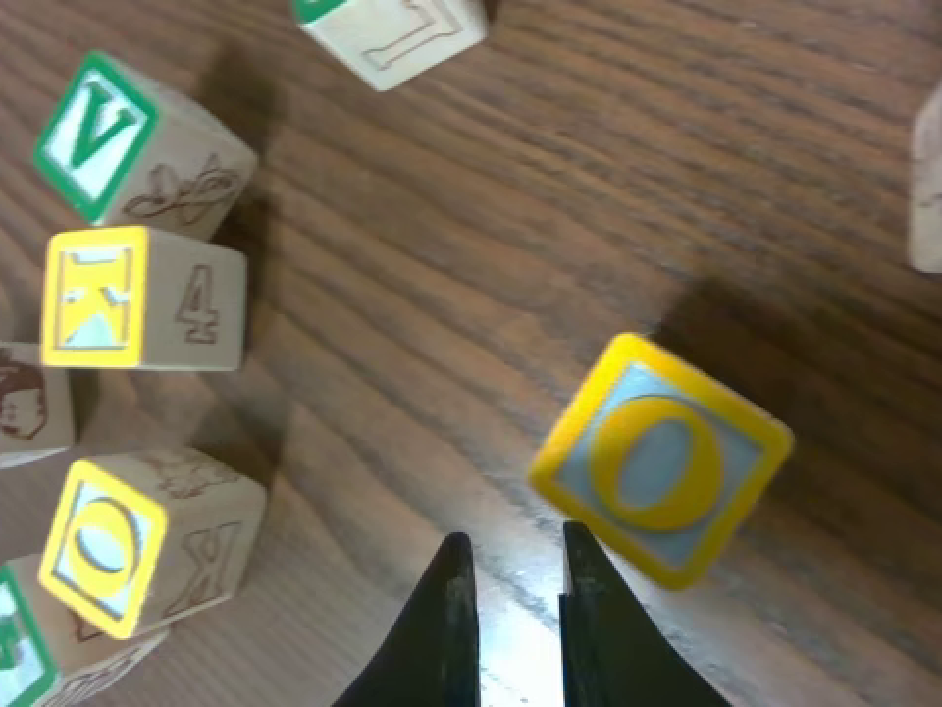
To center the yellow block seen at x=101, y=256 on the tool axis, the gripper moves 8.6 cm to the left and 3.3 cm up.
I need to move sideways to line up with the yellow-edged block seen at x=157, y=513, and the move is 6.9 cm to the left.
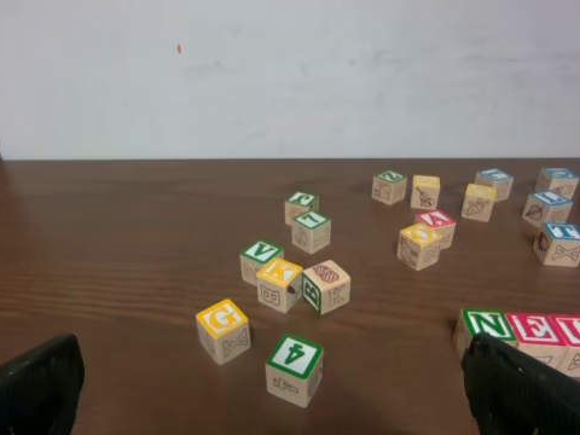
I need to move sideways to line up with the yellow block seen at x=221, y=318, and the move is 3.4 cm to the left.
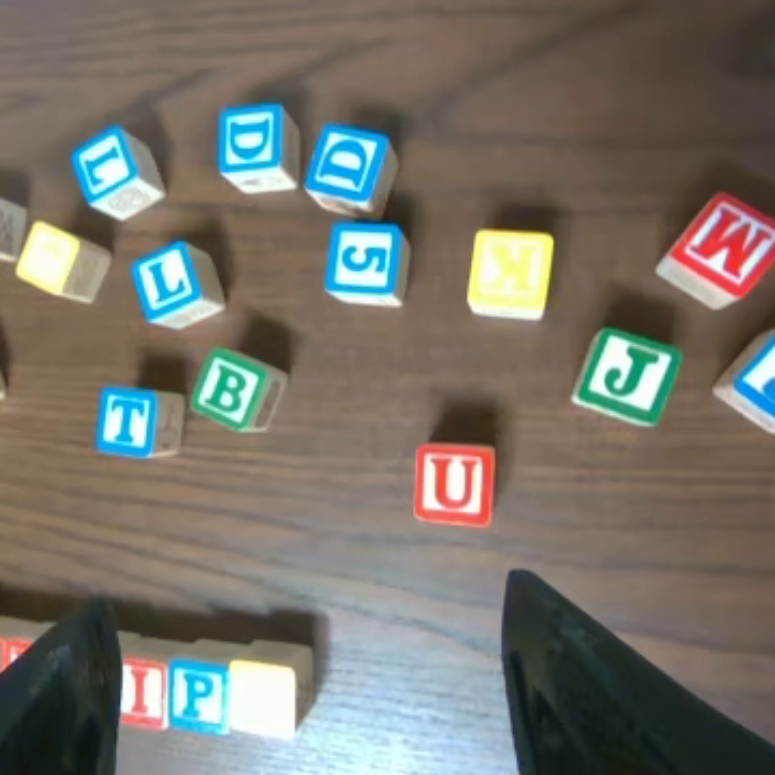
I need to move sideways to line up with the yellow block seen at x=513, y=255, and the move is 8.8 cm to the right.
